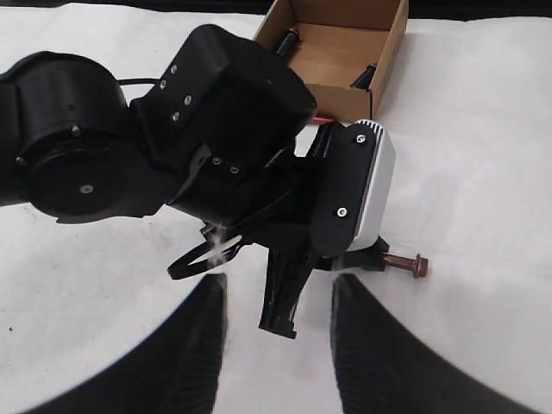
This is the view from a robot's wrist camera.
What is the distance between the camera and the bolt at <405, 263>, in cm? -> 34.9 centimetres
What's the depth to the box at <332, 52>, in cm? -> 51.1 centimetres
distance camera the surface at <536, 137>
Answer in cm. -> 39.9 centimetres
